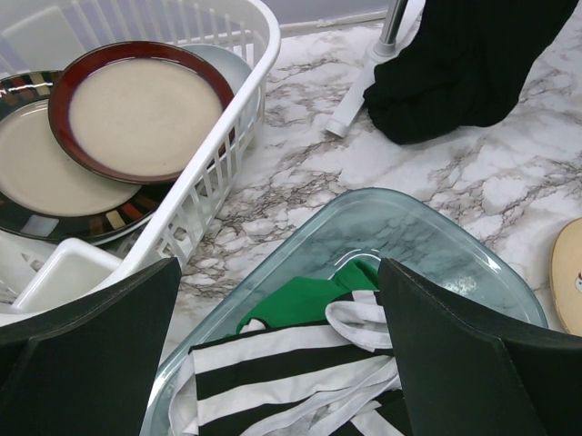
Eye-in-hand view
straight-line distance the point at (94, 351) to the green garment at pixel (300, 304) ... 26 cm
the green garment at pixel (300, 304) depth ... 34 cm
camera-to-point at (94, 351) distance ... 9 cm
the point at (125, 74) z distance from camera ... 42 cm
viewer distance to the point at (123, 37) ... 47 cm
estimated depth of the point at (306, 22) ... 63 cm
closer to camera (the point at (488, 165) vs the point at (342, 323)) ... The point at (342, 323)
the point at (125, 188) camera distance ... 39 cm
